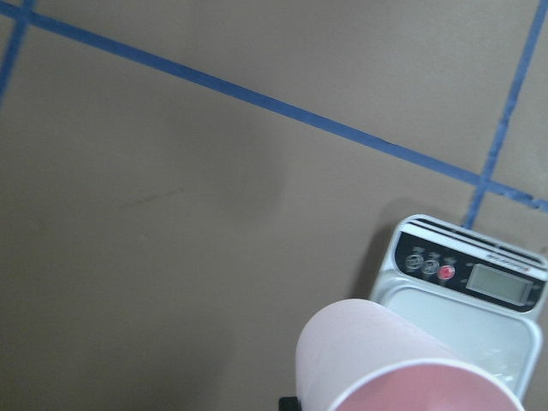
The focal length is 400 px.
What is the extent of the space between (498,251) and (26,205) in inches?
14.70

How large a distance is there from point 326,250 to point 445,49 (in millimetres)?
188

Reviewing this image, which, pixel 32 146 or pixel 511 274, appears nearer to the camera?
pixel 32 146

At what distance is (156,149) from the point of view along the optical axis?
12.00 inches

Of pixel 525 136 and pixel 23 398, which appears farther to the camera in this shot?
pixel 525 136

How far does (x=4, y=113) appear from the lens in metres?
0.291

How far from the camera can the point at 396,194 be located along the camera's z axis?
326 millimetres

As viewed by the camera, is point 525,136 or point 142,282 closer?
point 142,282

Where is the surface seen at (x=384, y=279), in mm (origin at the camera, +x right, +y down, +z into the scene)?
(86, 56, 312)

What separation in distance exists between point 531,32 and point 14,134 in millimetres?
415

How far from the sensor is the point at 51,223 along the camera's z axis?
0.992ft

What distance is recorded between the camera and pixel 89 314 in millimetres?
311

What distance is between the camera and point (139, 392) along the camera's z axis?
12.63 inches

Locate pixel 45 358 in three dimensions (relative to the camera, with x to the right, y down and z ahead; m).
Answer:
(-0.179, 0.118, 0.311)

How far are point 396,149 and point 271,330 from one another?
179 millimetres

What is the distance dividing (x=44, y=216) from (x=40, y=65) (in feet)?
0.365

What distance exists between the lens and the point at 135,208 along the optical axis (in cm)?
30.7

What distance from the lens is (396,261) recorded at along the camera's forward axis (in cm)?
31.3

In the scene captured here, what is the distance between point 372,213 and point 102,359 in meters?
0.245

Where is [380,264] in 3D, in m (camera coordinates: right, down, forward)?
(0.088, 0.047, 0.329)

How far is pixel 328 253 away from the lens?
0.324m
